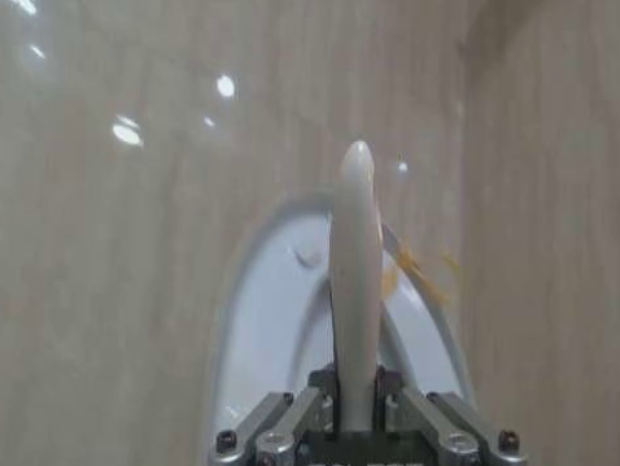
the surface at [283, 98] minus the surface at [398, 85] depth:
-0.145 m.
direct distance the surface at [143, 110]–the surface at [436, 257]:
0.681 m.
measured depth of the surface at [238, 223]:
0.817 m.
